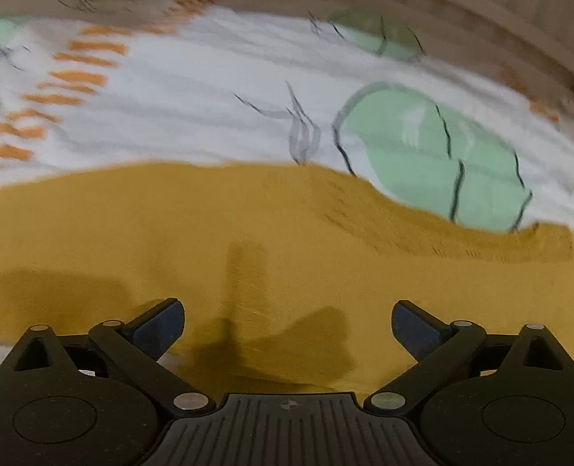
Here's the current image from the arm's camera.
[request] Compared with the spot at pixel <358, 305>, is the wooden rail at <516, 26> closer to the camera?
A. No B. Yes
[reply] A. No
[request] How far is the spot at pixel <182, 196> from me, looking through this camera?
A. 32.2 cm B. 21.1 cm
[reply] B. 21.1 cm
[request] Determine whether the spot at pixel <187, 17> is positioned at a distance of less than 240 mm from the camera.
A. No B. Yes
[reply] A. No
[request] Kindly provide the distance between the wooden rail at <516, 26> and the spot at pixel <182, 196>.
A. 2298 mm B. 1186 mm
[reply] B. 1186 mm
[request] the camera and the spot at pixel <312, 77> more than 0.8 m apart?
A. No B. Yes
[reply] A. No
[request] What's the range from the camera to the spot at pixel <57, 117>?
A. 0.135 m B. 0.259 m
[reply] B. 0.259 m
